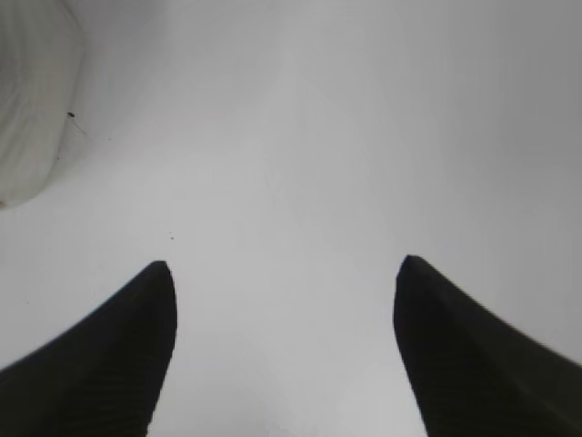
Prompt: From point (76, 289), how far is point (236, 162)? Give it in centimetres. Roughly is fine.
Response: 13 cm

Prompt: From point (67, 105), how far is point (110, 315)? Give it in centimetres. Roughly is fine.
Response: 22 cm

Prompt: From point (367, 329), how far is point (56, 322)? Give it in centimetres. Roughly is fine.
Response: 20 cm

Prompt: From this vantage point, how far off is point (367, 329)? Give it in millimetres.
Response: 301 mm

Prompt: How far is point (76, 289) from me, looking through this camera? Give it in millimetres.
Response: 280 mm

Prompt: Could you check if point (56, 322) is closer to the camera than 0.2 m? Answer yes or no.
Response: No

